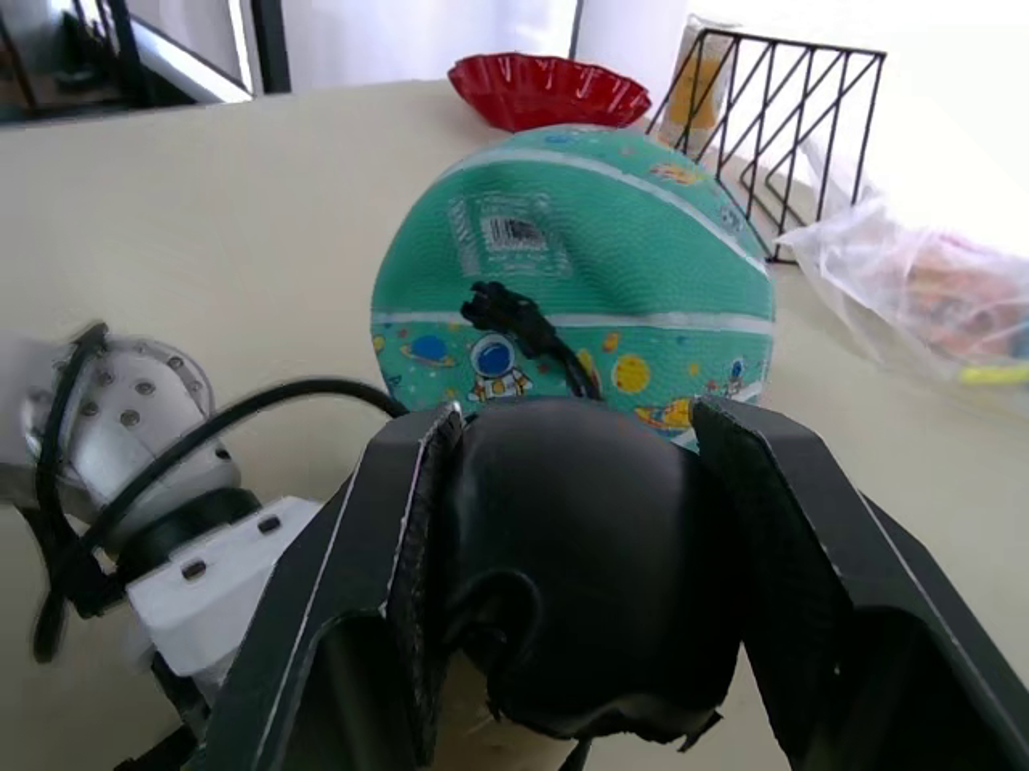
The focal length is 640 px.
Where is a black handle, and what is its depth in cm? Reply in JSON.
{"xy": [561, 562], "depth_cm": 6.6}
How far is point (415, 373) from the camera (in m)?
0.27
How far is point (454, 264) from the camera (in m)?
0.26
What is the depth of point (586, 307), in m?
0.23
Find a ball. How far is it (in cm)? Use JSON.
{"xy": [627, 241], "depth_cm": 21.1}
